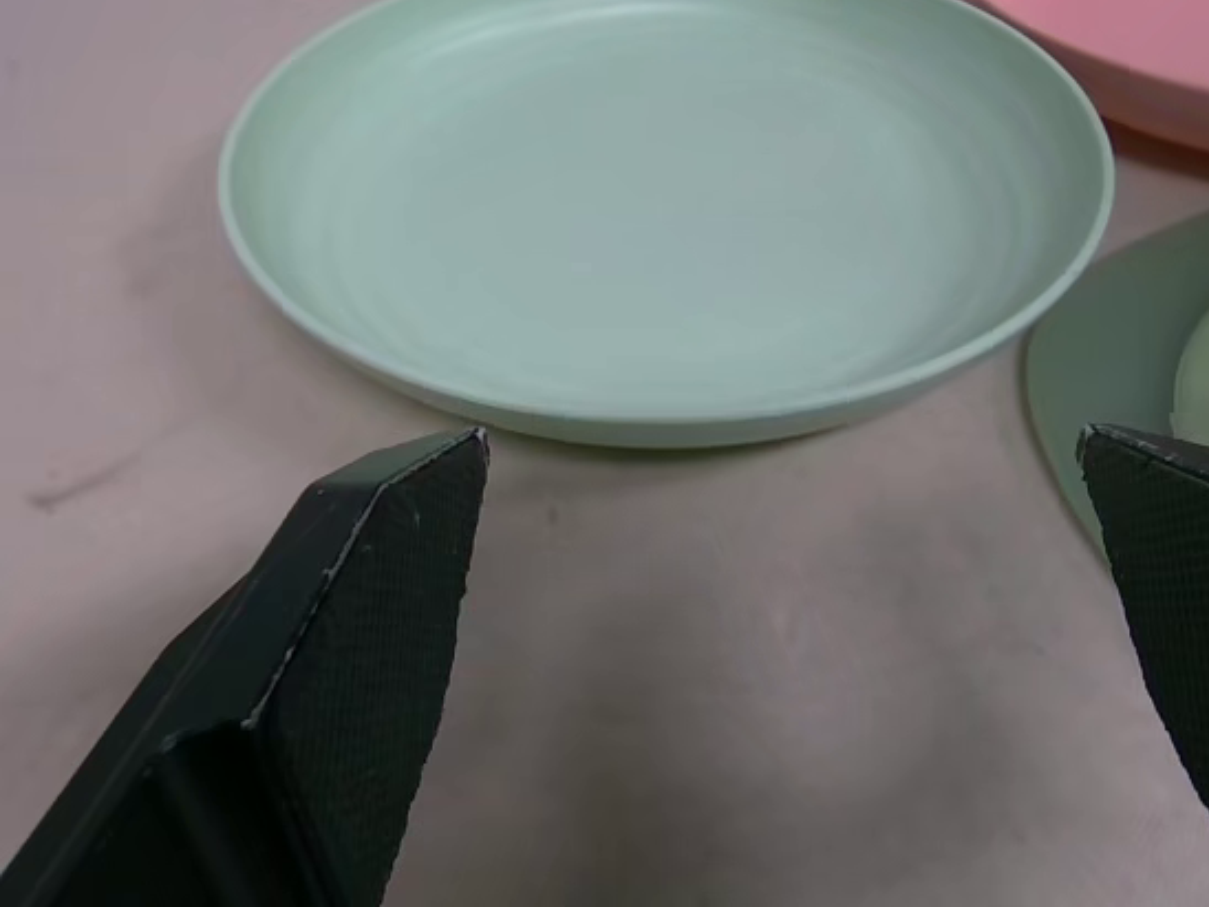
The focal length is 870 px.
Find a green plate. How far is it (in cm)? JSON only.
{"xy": [634, 199], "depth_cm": 20.9}
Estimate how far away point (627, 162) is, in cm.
22.0
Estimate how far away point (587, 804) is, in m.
0.117
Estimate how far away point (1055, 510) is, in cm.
15.1
